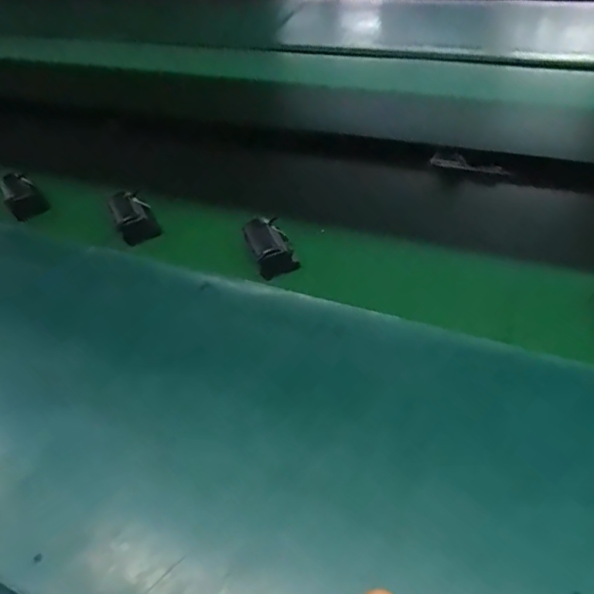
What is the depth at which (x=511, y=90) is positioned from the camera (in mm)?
1034

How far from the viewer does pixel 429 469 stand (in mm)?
416

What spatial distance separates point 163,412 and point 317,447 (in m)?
0.163

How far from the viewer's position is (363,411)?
1.496 feet

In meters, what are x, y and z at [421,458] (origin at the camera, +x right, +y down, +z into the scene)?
(0.102, 0.132, 0.422)

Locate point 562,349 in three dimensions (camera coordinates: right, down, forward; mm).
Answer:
(257, 50, 498)

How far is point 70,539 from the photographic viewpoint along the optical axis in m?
0.421

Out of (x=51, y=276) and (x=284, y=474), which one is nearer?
(x=284, y=474)

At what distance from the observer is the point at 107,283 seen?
2.096 feet

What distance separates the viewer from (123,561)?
404 mm

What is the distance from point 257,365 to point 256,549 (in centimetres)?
16.6

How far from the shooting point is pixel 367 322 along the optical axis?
0.519 meters

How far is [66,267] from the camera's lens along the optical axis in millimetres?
666

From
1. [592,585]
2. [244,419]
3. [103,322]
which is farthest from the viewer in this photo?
[103,322]

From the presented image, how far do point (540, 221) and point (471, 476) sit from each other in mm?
468

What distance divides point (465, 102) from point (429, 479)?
873mm

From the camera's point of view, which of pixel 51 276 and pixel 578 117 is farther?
pixel 578 117

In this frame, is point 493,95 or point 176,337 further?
point 493,95

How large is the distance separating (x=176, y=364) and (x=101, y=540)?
17.9cm

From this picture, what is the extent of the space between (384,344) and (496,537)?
7.39 inches

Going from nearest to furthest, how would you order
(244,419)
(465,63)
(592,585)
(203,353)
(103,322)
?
(592,585) < (244,419) < (203,353) < (103,322) < (465,63)

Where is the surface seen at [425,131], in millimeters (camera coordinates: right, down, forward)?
(269, -348, 1082)

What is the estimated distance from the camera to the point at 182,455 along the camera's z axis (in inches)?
18.37
